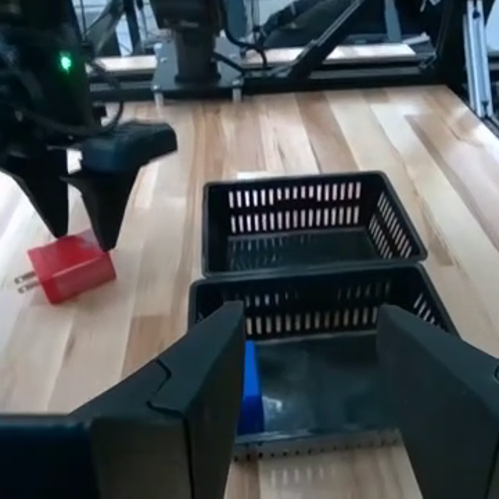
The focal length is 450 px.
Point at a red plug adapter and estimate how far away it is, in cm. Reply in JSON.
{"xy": [71, 264], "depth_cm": 36.0}
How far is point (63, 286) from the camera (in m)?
0.360
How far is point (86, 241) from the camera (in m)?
0.377
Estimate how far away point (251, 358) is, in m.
0.253
